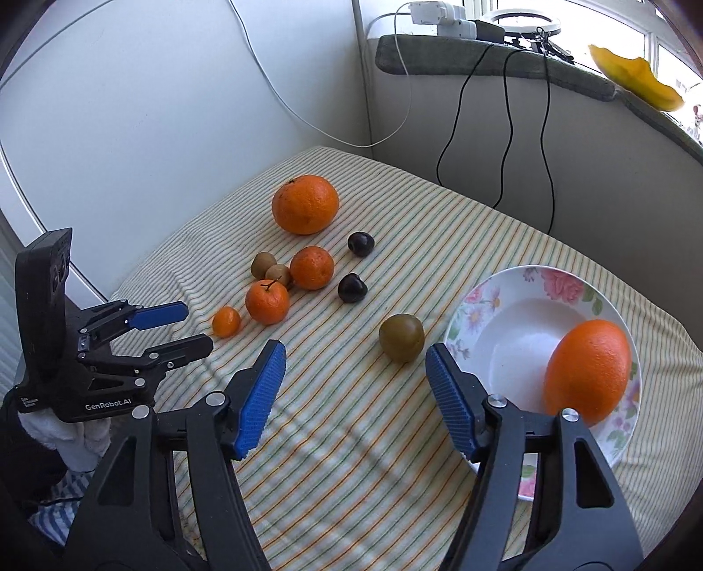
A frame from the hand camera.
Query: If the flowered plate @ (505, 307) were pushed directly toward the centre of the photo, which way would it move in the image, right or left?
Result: Left.
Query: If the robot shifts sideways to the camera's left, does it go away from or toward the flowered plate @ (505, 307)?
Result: Away from.
